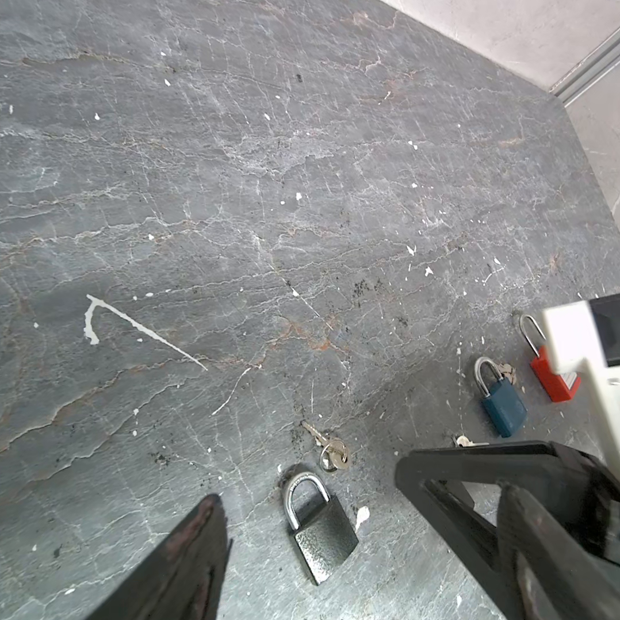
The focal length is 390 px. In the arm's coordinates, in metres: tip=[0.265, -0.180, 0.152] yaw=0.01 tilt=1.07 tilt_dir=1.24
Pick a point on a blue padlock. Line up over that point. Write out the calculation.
Blue padlock: at (502, 405)
Going straight down, the gripper lands at: (219, 527)
Gap right in the image: about 0.219 m
Gap up in the image: about 0.084 m
Image right, in the arm's axes = (cos(yaw), sin(yaw)) = (cos(0.01), sin(0.01)) = (1.000, 0.010)
Image up, in the arm's axes = (-sin(yaw), cos(yaw)) = (-0.010, 1.000)
Move = gap right * image right + gap up * image up = 0.219 * (1.000, 0.010) + 0.084 * (-0.010, 1.000) = (0.218, 0.086) m
Target = tip + move = (0.265, -0.180) + (0.218, 0.086) = (0.483, -0.094) m
Length of the move = sqrt(0.218^2 + 0.086^2) = 0.234 m
Lined up already (within 0.02 m)? 0.234 >= 0.02, so no
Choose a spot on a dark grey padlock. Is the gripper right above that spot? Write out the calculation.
Dark grey padlock: at (326, 539)
Going straight down, the gripper lands at: (219, 527)
Gap right in the image: about 0.058 m
Gap up in the image: about -0.006 m
Image right, in the arm's axes = (cos(yaw), sin(yaw)) = (cos(0.01), sin(0.01)) = (1.000, 0.010)
Image up, in the arm's axes = (-sin(yaw), cos(yaw)) = (-0.010, 1.000)
Move = gap right * image right + gap up * image up = 0.058 * (1.000, 0.010) + (-0.006) * (-0.010, 1.000) = (0.058, -0.005) m
Target = tip + move = (0.265, -0.180) + (0.058, -0.005) = (0.323, -0.185) m
Length of the move = sqrt(0.058^2 + (-0.005)^2) = 0.058 m
Lined up (within 0.02 m)? 0.058 >= 0.02, so no
